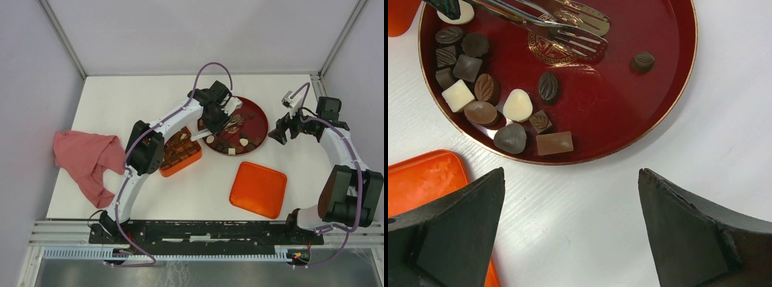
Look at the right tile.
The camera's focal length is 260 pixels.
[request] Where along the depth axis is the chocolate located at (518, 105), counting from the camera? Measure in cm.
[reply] About 27.0 cm.
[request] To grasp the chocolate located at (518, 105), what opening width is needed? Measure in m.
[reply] About 0.031 m.
